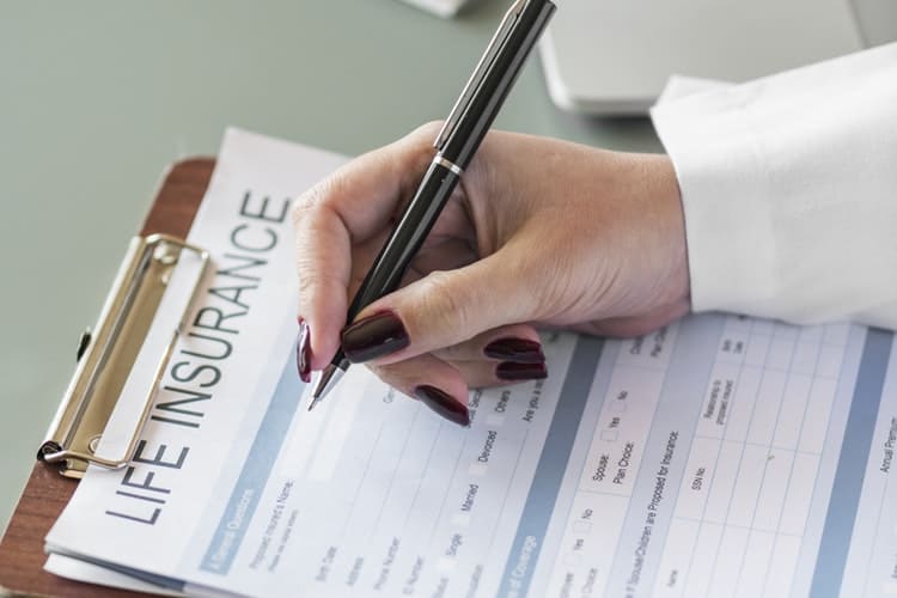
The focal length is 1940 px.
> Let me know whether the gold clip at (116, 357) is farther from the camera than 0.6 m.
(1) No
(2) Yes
(2)
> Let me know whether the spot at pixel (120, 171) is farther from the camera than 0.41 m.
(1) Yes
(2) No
(1)
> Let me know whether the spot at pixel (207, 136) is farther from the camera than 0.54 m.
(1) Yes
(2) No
(1)
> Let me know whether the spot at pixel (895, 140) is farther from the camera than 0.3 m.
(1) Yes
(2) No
(1)
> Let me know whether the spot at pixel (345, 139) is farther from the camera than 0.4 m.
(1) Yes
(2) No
(1)
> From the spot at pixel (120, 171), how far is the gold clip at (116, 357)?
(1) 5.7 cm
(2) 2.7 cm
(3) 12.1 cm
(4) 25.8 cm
(3)
